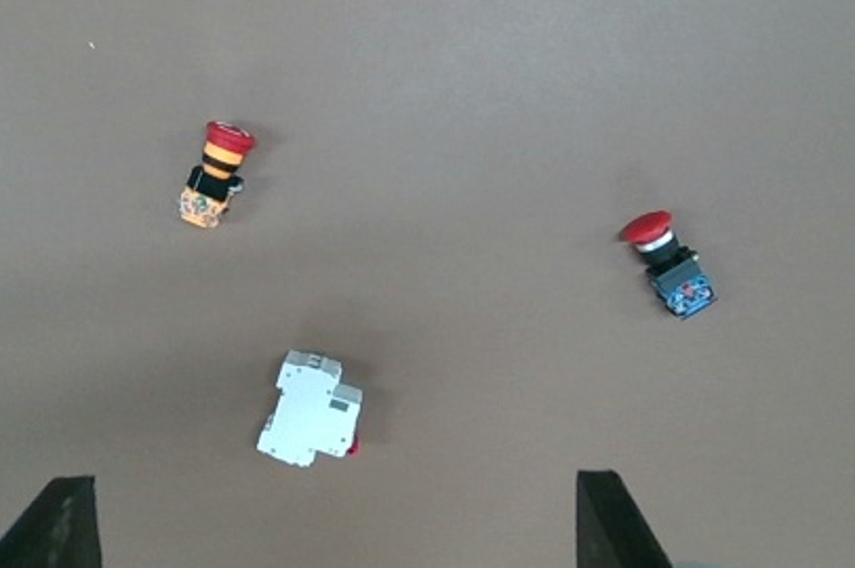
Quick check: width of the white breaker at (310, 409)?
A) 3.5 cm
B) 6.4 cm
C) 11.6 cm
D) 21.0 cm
B) 6.4 cm
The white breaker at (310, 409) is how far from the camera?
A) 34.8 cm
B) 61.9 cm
B) 61.9 cm
